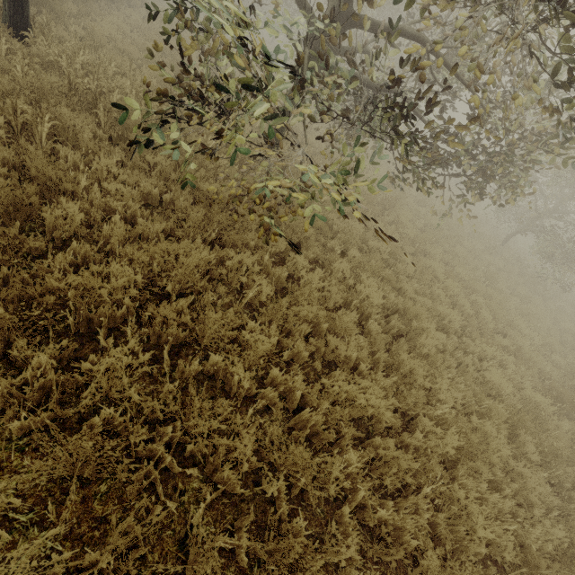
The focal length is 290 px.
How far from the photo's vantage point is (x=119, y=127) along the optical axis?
561 cm

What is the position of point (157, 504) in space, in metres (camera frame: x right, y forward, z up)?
(-1.10, 2.45, -1.85)

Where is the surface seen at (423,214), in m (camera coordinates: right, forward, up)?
(6.10, 12.88, 3.28)

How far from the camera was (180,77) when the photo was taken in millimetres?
3145

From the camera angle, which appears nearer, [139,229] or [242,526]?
[242,526]

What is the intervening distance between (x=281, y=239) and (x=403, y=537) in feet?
14.8

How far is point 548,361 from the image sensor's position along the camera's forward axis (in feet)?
27.2

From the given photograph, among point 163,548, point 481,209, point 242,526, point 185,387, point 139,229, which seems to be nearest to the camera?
point 163,548

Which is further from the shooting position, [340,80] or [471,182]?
[471,182]

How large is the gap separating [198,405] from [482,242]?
16.2 meters

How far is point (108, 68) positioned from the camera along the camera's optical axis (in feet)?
20.9

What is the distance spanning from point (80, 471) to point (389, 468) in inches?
122

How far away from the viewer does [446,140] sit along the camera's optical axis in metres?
5.80

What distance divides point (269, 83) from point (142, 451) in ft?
12.9

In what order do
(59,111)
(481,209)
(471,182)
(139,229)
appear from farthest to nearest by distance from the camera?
1. (481,209)
2. (471,182)
3. (59,111)
4. (139,229)

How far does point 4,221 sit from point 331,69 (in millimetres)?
4714

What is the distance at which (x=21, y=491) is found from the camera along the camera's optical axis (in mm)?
2129

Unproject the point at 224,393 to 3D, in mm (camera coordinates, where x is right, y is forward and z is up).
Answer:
(-741, 3365, -1246)

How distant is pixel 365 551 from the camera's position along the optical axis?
9.75 ft

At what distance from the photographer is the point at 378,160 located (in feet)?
51.3

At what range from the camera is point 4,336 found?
2.48 m

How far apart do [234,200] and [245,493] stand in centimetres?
360

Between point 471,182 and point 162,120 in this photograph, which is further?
point 471,182
